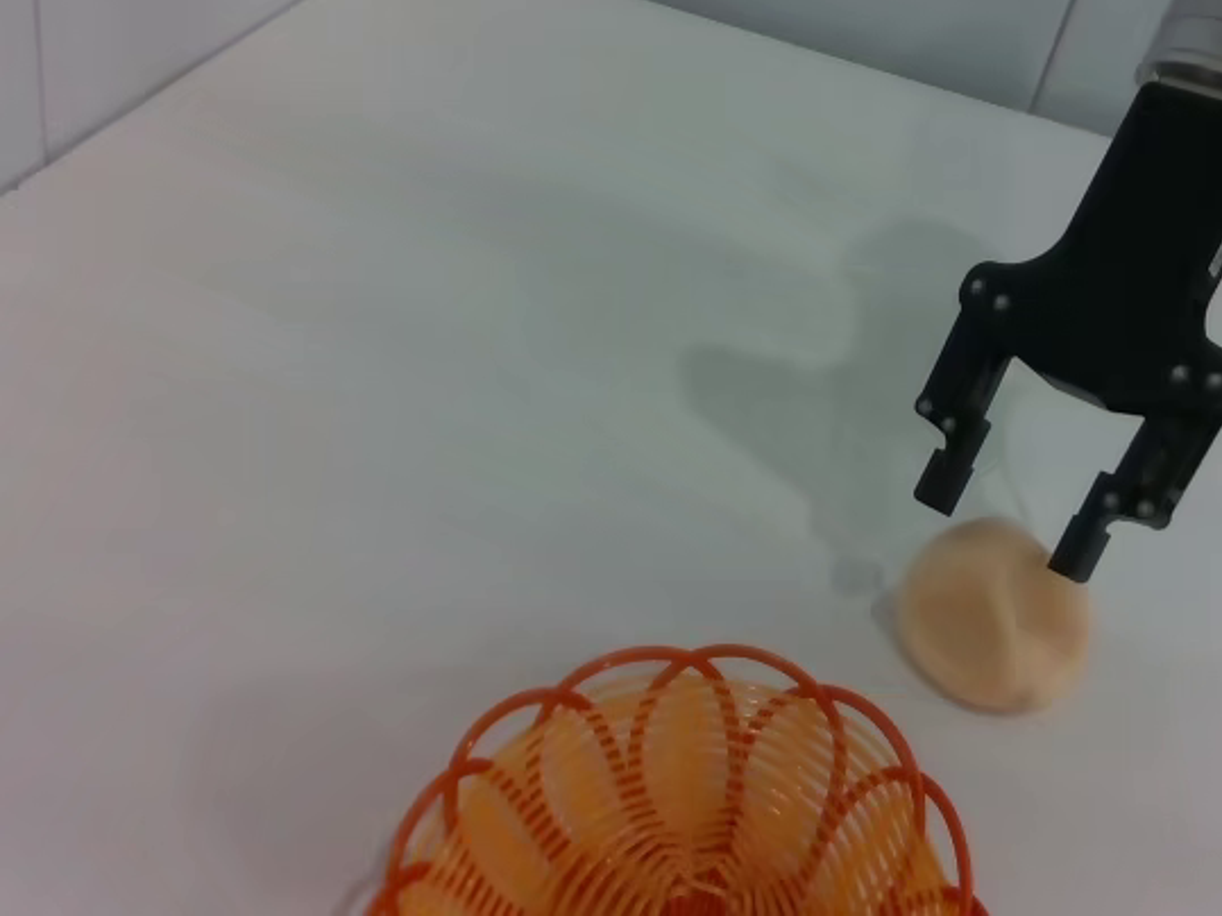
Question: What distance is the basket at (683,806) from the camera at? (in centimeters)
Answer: around 37.0 centimeters

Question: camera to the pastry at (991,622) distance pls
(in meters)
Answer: around 0.439 meters

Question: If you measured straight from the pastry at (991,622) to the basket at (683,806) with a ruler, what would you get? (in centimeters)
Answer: around 12.4 centimeters

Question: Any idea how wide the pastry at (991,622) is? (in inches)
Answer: around 2.5 inches

